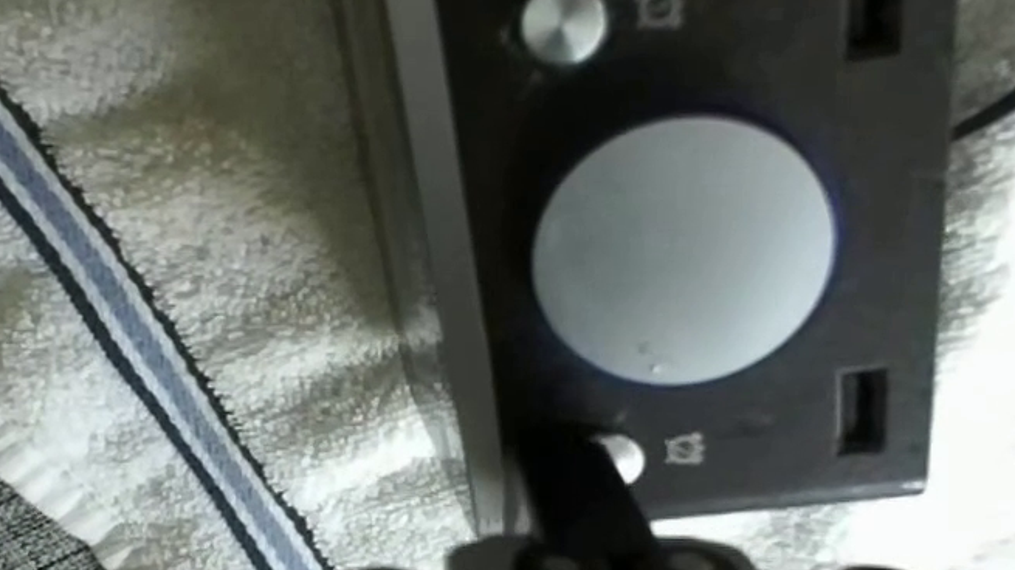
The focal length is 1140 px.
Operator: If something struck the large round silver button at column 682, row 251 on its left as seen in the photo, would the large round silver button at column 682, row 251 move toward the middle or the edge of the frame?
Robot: the edge
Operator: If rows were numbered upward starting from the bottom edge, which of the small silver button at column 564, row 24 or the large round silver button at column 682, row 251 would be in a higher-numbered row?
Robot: the small silver button
